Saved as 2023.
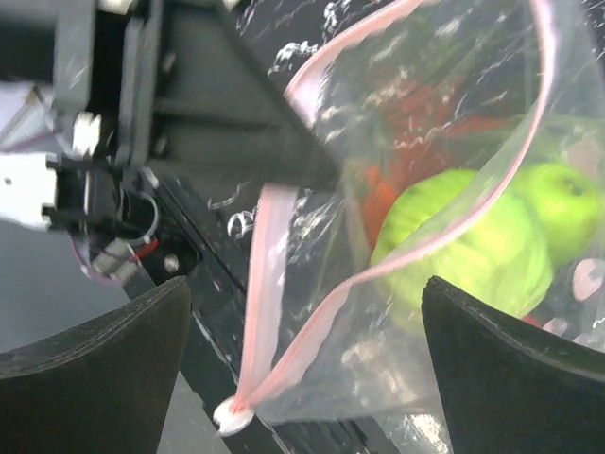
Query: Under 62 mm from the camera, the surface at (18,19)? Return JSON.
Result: {"estimate": false}
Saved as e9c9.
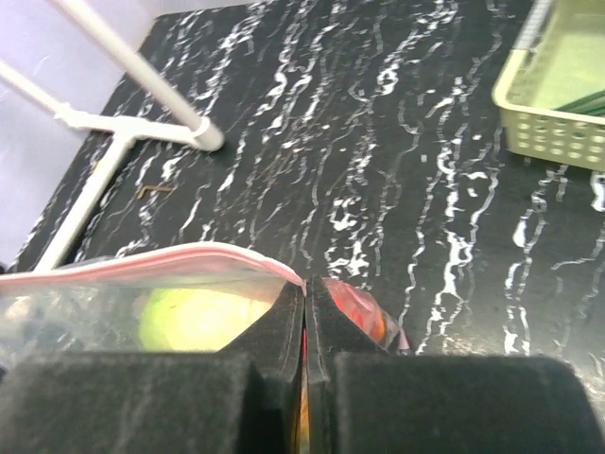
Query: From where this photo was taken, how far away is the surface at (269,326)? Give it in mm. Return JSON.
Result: {"estimate_mm": 96}
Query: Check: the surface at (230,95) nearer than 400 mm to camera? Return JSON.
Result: {"estimate": false}
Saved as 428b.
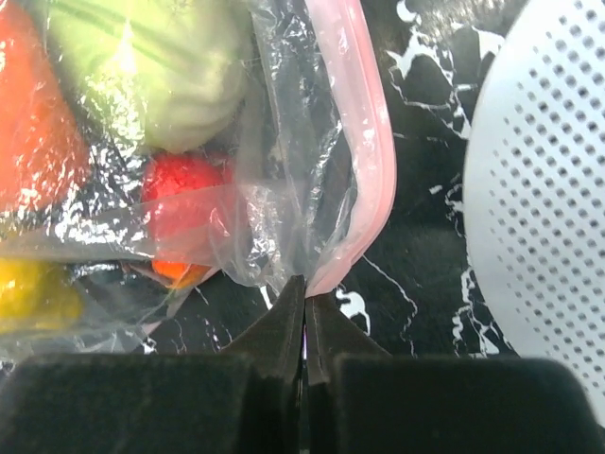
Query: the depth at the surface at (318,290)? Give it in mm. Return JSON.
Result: {"estimate_mm": 136}
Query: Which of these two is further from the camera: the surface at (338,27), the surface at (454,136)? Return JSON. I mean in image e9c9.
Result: {"estimate": "surface at (338,27)"}
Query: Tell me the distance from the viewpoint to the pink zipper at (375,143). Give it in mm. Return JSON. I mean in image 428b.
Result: {"estimate_mm": 133}
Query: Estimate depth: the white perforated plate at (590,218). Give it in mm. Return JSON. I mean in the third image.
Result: {"estimate_mm": 122}
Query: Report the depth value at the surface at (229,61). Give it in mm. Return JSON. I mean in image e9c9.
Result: {"estimate_mm": 690}
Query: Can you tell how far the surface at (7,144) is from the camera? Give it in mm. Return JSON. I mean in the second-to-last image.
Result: {"estimate_mm": 716}
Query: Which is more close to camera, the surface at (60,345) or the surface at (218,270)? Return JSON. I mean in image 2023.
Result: {"estimate": "surface at (60,345)"}
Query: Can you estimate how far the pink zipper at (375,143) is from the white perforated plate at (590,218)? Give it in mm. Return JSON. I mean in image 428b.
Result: {"estimate_mm": 69}
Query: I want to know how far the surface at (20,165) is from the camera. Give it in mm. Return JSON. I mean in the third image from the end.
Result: {"estimate_mm": 384}
